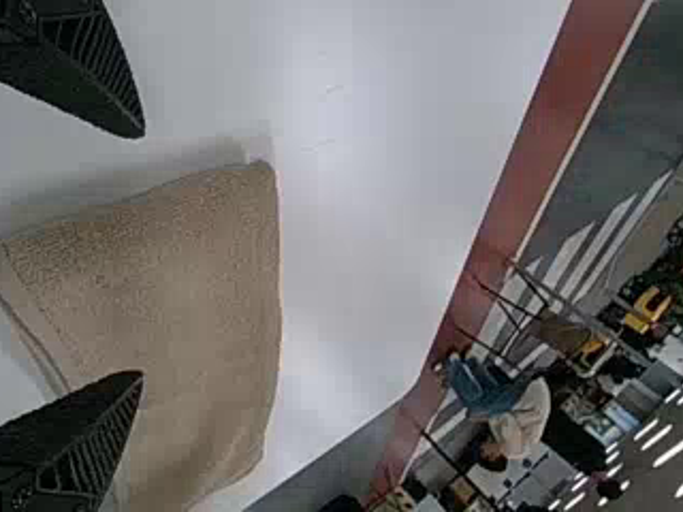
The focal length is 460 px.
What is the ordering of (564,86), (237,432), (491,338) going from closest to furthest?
(237,432) < (564,86) < (491,338)

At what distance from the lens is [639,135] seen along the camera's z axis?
372.5 cm

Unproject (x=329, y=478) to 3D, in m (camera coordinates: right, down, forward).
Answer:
(-0.108, 2.008, 4.149)

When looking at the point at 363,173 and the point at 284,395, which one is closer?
the point at 363,173

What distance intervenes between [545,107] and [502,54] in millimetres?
2338

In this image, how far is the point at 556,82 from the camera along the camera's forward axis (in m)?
2.362

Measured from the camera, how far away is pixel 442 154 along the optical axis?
0.444 m

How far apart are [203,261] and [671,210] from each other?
798.0cm

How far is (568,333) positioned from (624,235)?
10.151ft

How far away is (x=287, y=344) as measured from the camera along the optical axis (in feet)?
1.545

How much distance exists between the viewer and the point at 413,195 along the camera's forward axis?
45.2 centimetres

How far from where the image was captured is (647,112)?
3.525 metres

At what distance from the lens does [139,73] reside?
0.221m

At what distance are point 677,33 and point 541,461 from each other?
6363mm

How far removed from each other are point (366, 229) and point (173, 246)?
0.202 meters

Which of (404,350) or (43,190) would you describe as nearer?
(43,190)

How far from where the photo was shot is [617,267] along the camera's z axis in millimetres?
6749

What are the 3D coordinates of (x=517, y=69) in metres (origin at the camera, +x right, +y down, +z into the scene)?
(0.165, -0.176, 0.437)

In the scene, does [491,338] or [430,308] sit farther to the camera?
[491,338]

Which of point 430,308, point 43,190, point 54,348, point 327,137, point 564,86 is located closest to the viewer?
point 43,190

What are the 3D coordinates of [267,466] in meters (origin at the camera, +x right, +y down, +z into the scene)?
(-0.103, 0.293, 0.640)

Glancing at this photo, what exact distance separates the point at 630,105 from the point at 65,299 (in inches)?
149.53

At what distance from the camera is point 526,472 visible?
709.2cm
